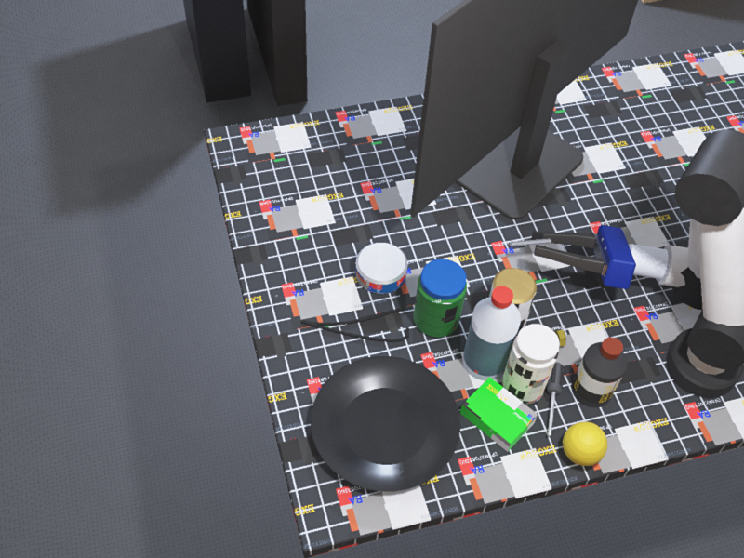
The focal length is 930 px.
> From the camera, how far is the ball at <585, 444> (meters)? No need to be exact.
roughly 1.3 m
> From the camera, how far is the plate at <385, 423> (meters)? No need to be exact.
roughly 1.4 m
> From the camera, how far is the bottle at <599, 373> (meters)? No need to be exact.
roughly 1.3 m
